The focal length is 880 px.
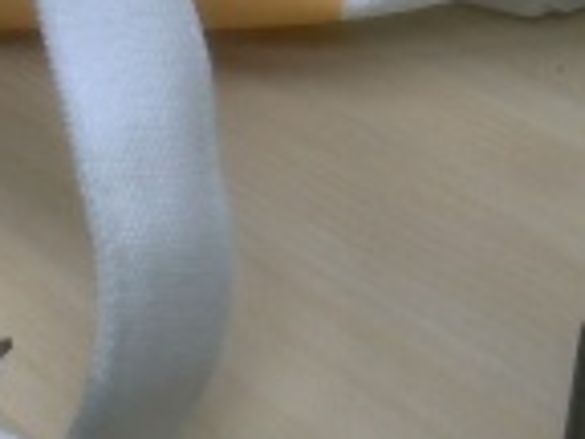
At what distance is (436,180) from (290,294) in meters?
0.039

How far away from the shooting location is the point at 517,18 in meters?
0.211

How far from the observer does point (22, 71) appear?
0.209 metres

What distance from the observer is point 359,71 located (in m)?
0.203

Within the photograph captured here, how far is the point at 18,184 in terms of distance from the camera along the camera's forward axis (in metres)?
0.189

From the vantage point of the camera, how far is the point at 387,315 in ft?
0.545

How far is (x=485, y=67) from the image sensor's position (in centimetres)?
20.2

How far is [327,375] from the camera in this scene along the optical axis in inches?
6.29

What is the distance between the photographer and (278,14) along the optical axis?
202 millimetres

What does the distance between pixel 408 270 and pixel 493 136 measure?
0.037 metres

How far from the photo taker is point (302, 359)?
162 millimetres

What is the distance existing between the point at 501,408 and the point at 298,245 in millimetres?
49

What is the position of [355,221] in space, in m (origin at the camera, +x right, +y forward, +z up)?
(0.012, 0.178, -0.001)

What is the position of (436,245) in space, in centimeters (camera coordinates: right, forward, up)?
(2.7, 17.4, -0.5)

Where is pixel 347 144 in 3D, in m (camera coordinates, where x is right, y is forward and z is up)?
(0.011, 0.189, 0.015)

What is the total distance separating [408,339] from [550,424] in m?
0.028
